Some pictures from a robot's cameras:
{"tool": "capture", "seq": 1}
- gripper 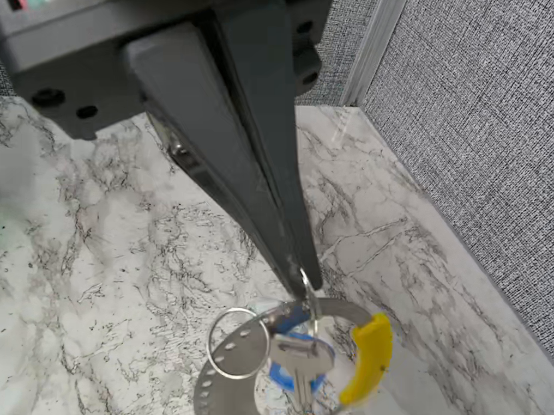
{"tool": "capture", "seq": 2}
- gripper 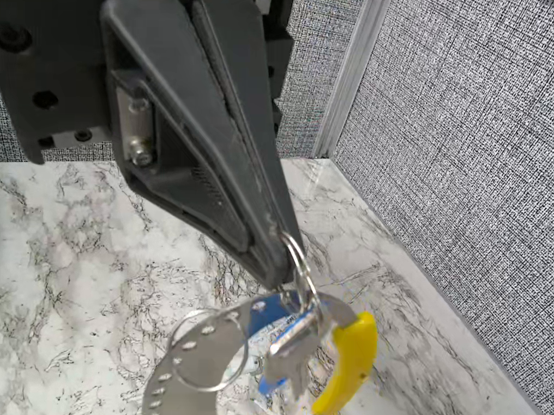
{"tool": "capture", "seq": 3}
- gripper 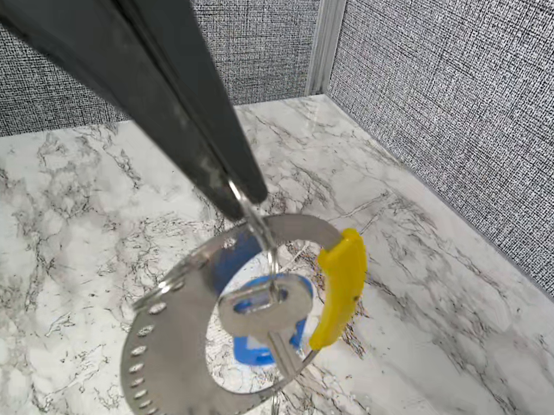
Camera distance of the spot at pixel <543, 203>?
0.537 metres
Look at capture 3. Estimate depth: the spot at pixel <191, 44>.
0.065 metres
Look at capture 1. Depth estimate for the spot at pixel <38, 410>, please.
0.345 metres
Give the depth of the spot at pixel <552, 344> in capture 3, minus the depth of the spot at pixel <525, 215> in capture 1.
-0.139 metres
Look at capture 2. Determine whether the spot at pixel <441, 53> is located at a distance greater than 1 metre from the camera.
No
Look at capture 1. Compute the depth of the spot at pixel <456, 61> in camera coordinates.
0.693 metres
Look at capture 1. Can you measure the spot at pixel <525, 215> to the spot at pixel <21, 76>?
0.696 metres
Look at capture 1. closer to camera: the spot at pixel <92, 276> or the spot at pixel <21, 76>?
The spot at pixel <21, 76>
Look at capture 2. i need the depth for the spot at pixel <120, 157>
0.140 metres
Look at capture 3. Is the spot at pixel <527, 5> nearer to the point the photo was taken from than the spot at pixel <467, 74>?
Yes
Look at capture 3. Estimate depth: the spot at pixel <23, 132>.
0.696 metres
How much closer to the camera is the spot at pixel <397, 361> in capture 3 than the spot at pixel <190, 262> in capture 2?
0.162 metres
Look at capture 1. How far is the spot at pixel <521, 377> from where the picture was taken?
0.490 metres
